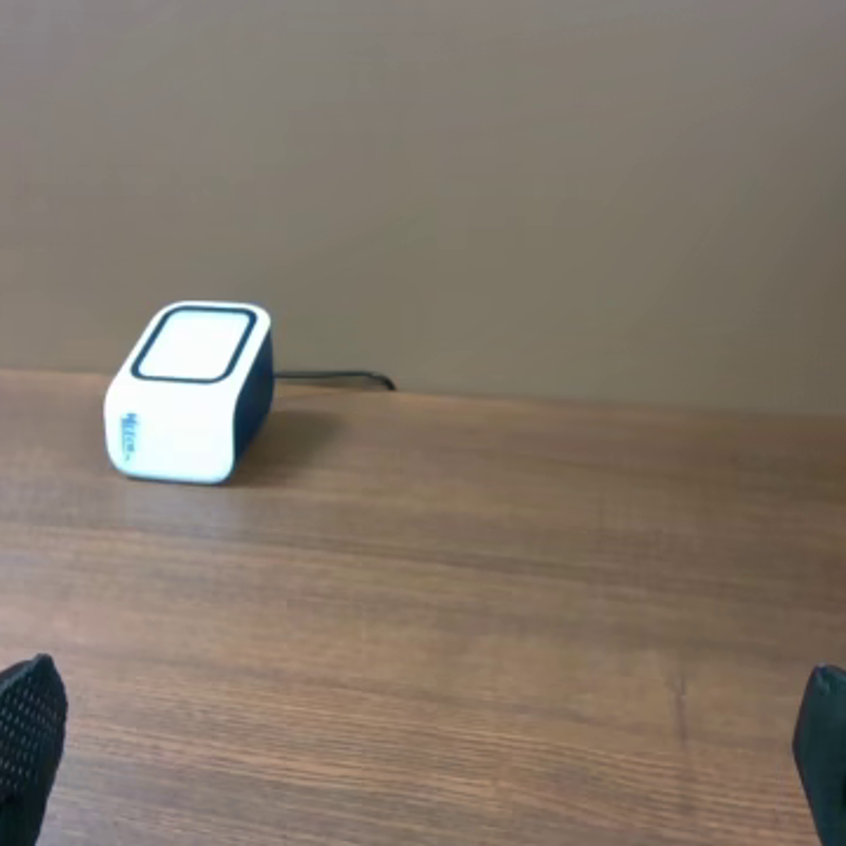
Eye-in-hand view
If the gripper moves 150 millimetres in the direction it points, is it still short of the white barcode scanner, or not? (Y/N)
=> Y
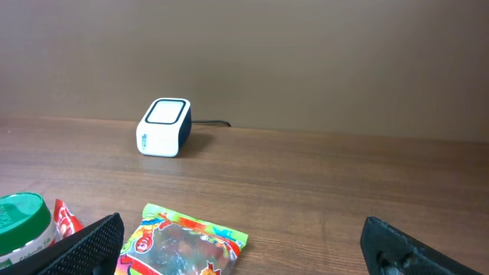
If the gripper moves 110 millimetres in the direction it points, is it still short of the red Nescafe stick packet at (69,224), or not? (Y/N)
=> Y
